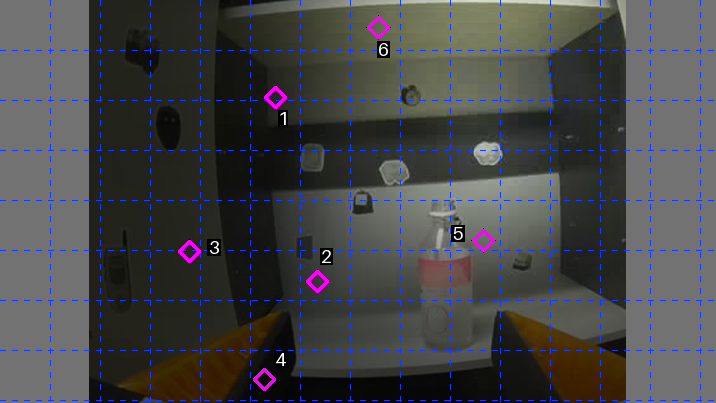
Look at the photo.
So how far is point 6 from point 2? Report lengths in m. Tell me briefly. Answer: ~0.460 m
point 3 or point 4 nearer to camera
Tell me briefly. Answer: Point 4.
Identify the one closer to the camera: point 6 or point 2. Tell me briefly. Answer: Going with point 6.
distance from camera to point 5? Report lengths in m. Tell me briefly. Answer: About 0.642 m.
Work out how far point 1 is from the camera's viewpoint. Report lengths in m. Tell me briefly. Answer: I'd estimate 0.640 m.
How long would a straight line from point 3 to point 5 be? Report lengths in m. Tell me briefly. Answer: Estimated: 0.472 m.
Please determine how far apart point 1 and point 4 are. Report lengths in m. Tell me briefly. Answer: Straight line: 0.591 m.
